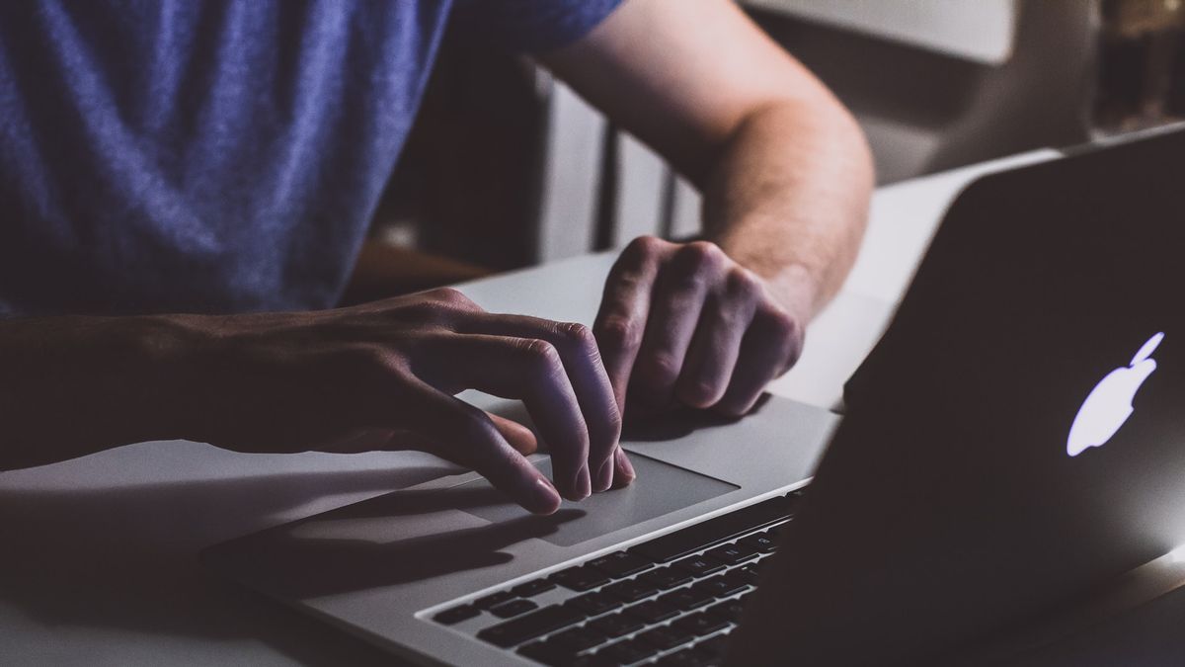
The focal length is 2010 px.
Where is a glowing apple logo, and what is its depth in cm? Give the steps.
Position in the image: (1112, 401)
Opposite edges: (1070, 455), (1162, 332)
Size in pixels = √((1162 − 1070)² + (455 − 332)²) = 154 px
Actual size ≈ 5.0 cm
Depth = focal length × actual size ÷ size in pixels = 2010 × 5.0 ÷ 154 = 65.3 cm
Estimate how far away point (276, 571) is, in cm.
69.4
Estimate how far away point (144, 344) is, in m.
0.77
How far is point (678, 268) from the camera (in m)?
0.88
